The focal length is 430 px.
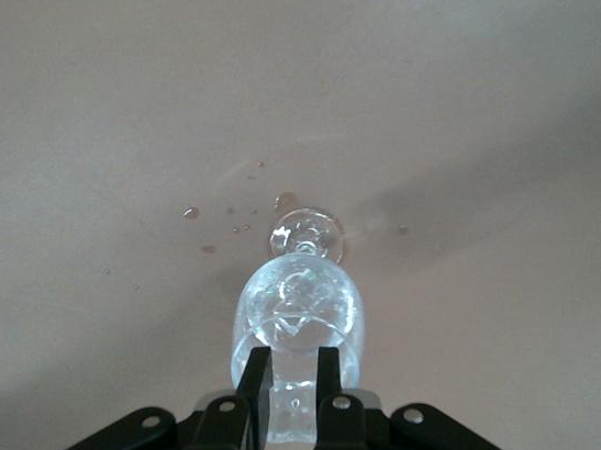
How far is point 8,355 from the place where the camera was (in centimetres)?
45.4

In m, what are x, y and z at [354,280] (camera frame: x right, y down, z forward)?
(0.052, 0.053, 0.408)

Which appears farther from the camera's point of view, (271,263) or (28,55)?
(28,55)

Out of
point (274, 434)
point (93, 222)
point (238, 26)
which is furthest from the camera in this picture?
point (93, 222)

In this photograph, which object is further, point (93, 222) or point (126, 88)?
point (93, 222)

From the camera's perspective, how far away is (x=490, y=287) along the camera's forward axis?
40.2 centimetres

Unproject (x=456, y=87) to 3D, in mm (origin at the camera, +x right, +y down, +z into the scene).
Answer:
(133, -118, 353)

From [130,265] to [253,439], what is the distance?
32.8 cm

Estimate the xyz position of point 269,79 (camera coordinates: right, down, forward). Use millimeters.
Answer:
(-26, -124, 361)

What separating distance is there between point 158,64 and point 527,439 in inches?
20.79

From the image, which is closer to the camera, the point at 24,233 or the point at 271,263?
the point at 271,263

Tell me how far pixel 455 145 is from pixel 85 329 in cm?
40.2

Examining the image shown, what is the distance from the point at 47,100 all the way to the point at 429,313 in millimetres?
400

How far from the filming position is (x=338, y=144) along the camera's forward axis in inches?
14.68

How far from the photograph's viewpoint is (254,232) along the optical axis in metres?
0.400

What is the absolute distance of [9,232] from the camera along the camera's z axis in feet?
1.361

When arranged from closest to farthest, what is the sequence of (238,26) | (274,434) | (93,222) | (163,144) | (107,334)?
(274,434) < (238,26) < (163,144) < (93,222) < (107,334)

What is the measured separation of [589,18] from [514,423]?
39.9 cm

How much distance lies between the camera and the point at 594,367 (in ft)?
1.377

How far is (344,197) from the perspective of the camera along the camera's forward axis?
0.386 metres

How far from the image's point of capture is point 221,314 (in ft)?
1.398

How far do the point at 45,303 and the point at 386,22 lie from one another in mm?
416

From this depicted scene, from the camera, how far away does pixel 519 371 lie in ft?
1.398
